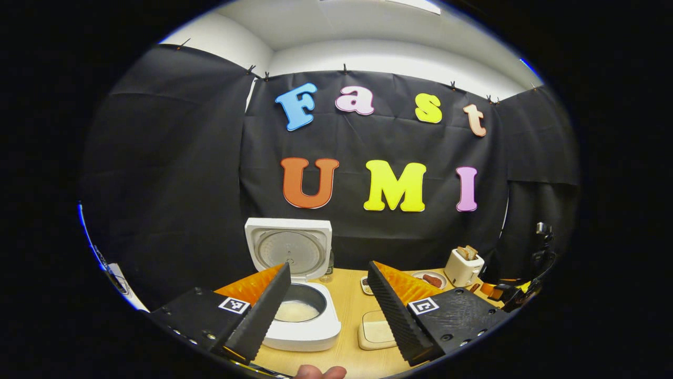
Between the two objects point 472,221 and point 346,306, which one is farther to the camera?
point 472,221

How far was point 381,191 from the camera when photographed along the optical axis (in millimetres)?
877

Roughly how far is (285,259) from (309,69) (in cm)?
127.0

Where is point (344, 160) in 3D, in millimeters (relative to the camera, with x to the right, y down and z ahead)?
(47, -192, 892)

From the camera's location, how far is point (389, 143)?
856mm

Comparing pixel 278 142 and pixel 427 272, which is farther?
pixel 278 142

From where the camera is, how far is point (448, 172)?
0.812 meters

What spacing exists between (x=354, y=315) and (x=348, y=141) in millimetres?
926

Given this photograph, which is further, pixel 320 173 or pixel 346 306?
pixel 320 173

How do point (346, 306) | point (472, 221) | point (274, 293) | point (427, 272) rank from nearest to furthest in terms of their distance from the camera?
point (274, 293)
point (346, 306)
point (427, 272)
point (472, 221)

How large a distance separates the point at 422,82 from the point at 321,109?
28.13 inches

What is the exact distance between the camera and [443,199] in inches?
32.12

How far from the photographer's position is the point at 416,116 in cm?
81.5

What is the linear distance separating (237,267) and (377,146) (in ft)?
3.781

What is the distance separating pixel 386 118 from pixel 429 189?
0.520m

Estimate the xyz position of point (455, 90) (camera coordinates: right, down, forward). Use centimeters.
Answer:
(85.1, -81.8, 73.3)

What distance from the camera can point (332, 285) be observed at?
2.146 ft

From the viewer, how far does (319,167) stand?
0.901 metres

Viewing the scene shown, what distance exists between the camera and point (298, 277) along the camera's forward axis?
476mm

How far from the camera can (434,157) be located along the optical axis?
2.711 feet

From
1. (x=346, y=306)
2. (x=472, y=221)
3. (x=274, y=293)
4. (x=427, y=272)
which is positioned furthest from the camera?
(x=472, y=221)

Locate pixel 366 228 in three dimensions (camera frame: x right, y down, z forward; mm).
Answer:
(170, 223, 882)

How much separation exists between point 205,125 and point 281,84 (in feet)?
1.978
